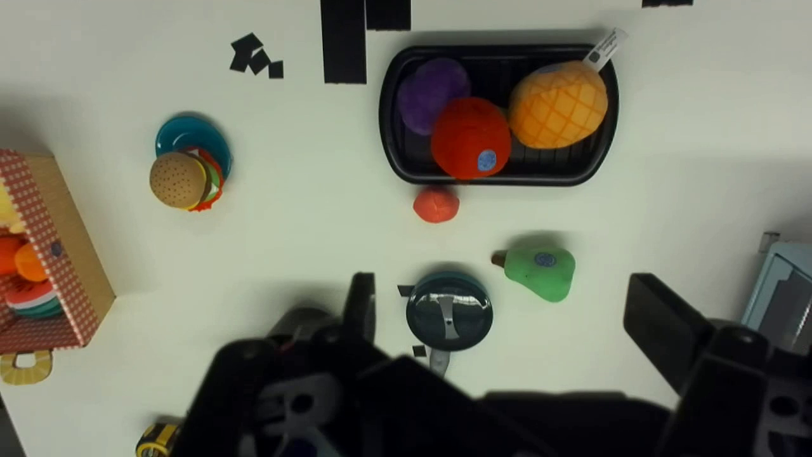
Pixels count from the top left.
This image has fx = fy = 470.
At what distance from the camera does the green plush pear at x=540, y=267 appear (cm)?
Approx. 54.0 cm.
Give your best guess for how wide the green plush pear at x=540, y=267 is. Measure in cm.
Approx. 5.3 cm.
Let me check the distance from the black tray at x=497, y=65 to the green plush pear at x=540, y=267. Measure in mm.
Approx. 232 mm.
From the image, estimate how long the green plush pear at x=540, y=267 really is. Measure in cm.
Approx. 7.8 cm.
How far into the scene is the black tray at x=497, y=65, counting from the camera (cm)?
Approx. 50.7 cm.
